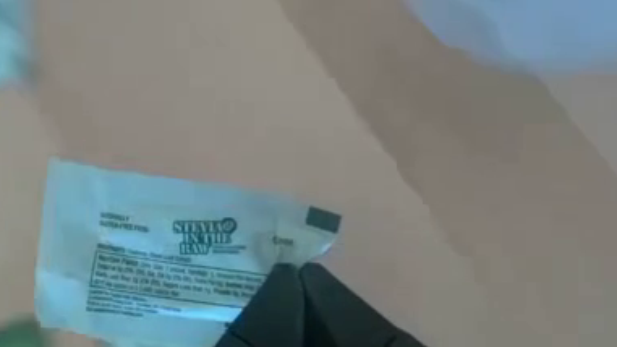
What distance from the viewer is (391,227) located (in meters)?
0.169

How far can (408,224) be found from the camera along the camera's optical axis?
16.9 centimetres

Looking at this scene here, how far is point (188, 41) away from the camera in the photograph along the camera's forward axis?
7.23 inches

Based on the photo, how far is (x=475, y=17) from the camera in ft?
0.559

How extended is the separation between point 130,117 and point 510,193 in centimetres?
12.8

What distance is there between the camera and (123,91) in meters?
0.185

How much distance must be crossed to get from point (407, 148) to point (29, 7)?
15.0 cm

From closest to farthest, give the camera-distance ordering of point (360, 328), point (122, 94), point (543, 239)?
point (360, 328), point (543, 239), point (122, 94)

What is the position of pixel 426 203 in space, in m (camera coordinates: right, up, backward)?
(0.036, -0.010, -0.169)

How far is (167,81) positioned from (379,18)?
0.243 ft

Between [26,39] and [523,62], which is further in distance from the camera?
[26,39]

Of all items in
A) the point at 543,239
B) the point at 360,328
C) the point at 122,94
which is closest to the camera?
the point at 360,328

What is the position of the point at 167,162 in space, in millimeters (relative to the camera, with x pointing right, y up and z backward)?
(-50, 4, -180)

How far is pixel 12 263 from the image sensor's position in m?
0.185

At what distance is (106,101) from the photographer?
7.31 inches

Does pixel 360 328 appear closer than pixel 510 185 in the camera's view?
Yes

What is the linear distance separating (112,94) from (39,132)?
0.033 m

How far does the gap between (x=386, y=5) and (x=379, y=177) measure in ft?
0.180

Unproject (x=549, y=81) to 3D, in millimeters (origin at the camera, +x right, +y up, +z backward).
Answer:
(70, 27, -168)

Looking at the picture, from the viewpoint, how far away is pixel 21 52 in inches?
7.54

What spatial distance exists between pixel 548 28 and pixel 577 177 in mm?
44

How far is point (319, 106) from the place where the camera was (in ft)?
0.576
